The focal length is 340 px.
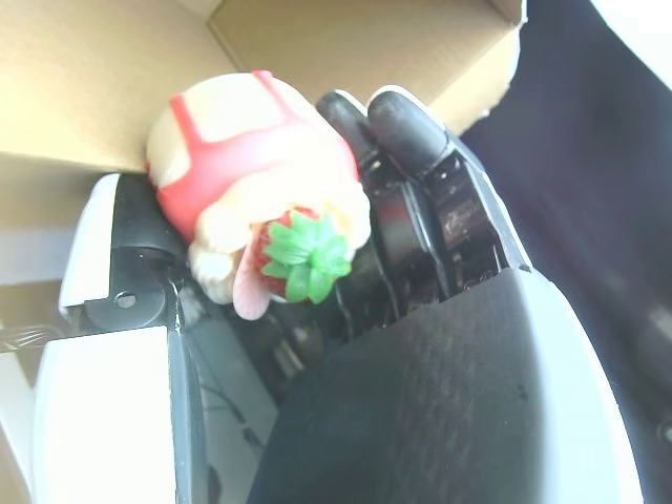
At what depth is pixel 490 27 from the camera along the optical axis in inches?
7.21

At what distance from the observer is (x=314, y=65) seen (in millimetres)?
223

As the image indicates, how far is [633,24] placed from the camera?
0.267 meters

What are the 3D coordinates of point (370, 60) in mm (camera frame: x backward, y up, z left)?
(-210, 127, -7)

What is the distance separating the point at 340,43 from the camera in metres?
0.216

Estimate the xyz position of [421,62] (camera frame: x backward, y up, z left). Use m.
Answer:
(-0.199, 0.119, -0.036)

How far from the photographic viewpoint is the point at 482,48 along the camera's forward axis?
0.186m

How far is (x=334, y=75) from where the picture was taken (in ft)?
0.716

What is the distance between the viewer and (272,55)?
0.765ft

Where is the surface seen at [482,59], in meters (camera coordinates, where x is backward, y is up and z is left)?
(-0.189, 0.115, -0.068)

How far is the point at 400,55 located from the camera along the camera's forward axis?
203mm

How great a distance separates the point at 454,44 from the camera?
7.54 inches
